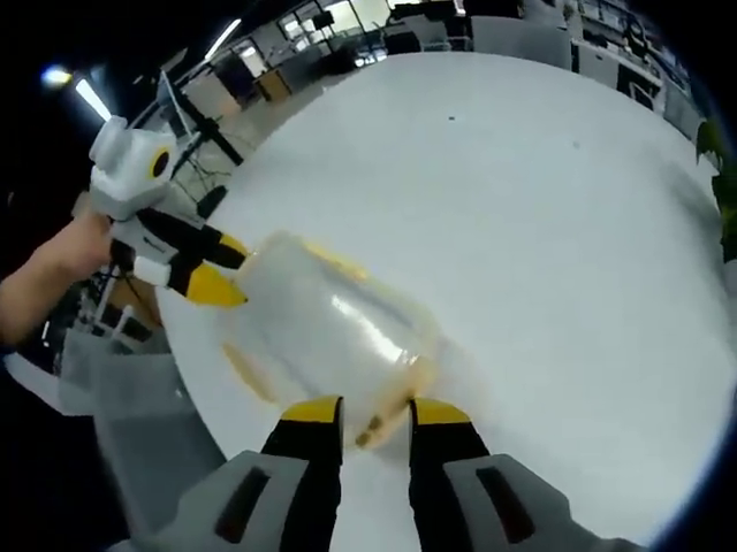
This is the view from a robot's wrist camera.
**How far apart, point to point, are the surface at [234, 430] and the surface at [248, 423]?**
Just about 0.029 metres.

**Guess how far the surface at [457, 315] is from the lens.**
The surface at [457, 315] sits about 0.201 metres away.

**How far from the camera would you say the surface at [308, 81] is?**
The depth is 3.238 metres.

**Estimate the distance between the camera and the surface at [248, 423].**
0.218 metres.

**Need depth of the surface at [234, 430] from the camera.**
Approximately 0.219 metres.

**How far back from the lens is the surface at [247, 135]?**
It's roughly 2.796 metres from the lens.

